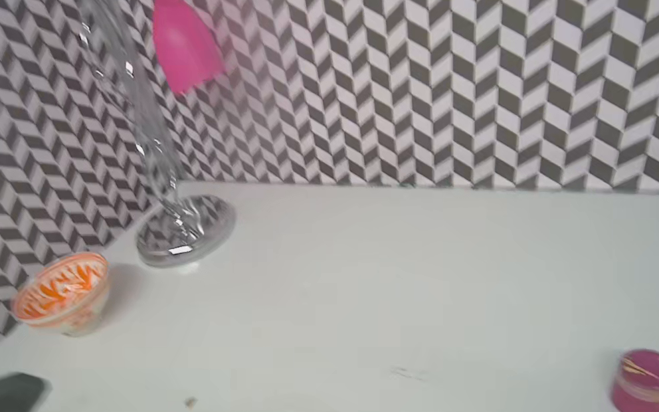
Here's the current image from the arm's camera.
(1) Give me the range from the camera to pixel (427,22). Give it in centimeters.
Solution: I'd say 53.6 cm.
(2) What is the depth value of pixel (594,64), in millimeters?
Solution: Its depth is about 501 mm.
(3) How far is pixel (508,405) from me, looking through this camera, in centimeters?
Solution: Maybe 34.7 cm.
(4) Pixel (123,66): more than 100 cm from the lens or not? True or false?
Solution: false
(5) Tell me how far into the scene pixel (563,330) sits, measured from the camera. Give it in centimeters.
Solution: Close to 40.1 cm.
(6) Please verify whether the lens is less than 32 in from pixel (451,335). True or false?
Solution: true
